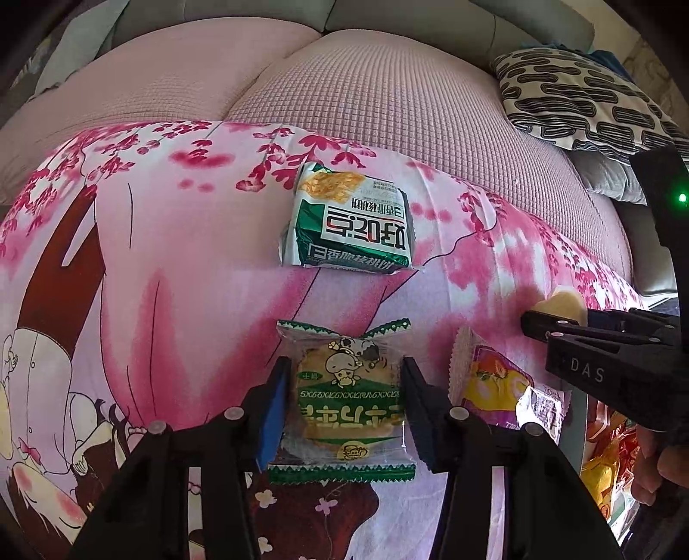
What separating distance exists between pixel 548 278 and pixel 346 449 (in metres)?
0.206

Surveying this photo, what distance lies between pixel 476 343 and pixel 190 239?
0.539 ft

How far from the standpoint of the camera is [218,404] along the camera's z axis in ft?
0.344

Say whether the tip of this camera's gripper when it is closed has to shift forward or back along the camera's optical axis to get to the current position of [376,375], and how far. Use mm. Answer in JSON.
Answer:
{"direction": "back", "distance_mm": 22}

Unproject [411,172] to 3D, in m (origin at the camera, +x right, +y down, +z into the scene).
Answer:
(0.052, -0.094, 0.181)

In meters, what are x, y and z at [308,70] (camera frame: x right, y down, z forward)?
(-0.041, -0.271, 0.228)

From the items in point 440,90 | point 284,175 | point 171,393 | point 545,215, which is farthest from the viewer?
point 440,90

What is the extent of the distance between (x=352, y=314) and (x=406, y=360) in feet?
0.125

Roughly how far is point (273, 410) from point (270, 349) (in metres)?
0.040

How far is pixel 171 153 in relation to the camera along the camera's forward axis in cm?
14.3

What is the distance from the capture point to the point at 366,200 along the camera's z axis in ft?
0.430

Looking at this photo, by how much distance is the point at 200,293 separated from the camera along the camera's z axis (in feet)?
0.386

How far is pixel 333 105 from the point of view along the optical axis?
207mm

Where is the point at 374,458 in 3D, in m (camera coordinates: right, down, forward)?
(0.014, 0.072, 0.103)

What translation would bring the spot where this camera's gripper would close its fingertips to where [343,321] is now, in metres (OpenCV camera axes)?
(0.000, -0.022, 0.003)

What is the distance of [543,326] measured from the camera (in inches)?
5.24

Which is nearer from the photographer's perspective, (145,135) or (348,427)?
(348,427)

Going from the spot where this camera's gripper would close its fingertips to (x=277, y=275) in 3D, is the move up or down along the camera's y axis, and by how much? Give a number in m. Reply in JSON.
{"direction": "up", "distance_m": 0.046}

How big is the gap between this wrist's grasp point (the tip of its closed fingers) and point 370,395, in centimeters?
2.9

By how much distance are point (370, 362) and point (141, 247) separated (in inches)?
5.39

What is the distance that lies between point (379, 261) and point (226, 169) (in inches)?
4.65

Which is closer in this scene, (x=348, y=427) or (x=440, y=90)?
(x=348, y=427)

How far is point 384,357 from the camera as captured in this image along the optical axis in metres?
0.114

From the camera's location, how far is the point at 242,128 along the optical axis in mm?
172

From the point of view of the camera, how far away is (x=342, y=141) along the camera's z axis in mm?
185

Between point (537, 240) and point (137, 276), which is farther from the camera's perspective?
point (537, 240)

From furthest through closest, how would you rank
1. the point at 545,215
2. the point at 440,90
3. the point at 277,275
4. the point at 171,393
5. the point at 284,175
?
1. the point at 440,90
2. the point at 545,215
3. the point at 284,175
4. the point at 277,275
5. the point at 171,393
